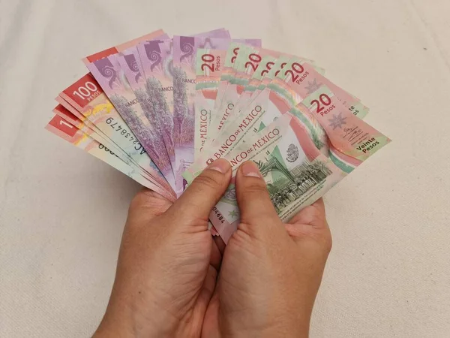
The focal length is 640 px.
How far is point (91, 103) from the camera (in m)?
0.426
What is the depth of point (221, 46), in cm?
45.5
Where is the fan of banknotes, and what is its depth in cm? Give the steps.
Location: (217, 119)
Edge pixels: (61, 95), (385, 143)
Size in the image = sqrt((385 - 61)^2 + (143 - 95)^2) = 328 px
Actual size ≈ 21.8 cm
Distance = focal length * actual size / size in the image = 640 * 21.8 / 328 = 42.5 cm
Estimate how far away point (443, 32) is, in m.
0.524
